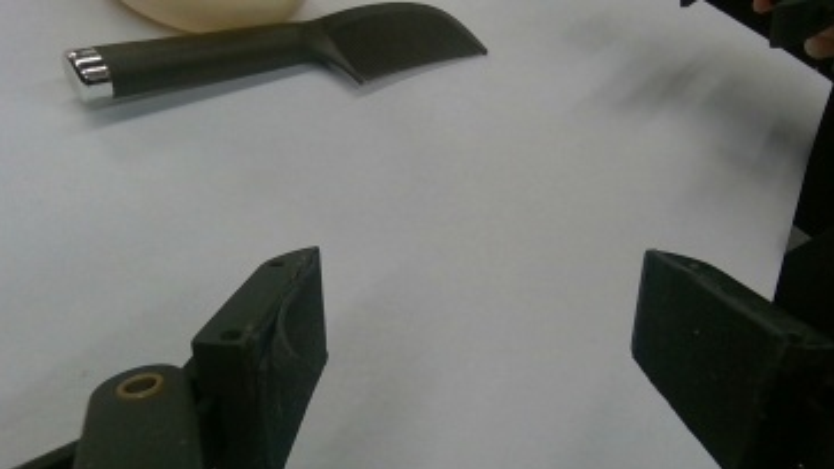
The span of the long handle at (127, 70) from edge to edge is 2cm.
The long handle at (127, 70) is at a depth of 19cm.
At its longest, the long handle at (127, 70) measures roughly 10cm.
